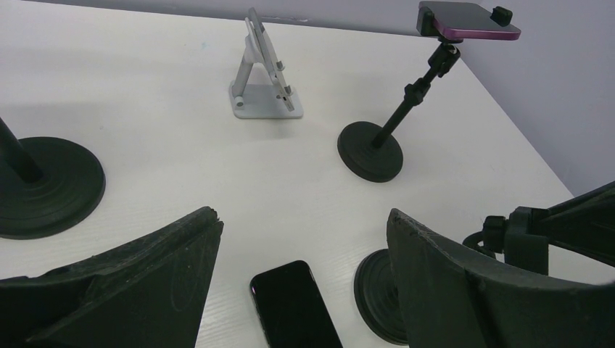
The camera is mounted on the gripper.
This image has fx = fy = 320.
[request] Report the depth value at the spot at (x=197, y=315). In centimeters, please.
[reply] About 12.1 centimeters.
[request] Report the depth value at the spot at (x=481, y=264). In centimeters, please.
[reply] About 8.2 centimeters.
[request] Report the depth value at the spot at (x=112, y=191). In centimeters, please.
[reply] About 34.1 centimeters.
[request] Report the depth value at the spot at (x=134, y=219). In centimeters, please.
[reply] About 33.3 centimeters.
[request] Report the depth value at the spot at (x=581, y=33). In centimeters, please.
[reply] About 63.7 centimeters.
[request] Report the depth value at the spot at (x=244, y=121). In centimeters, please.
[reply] About 45.7 centimeters.
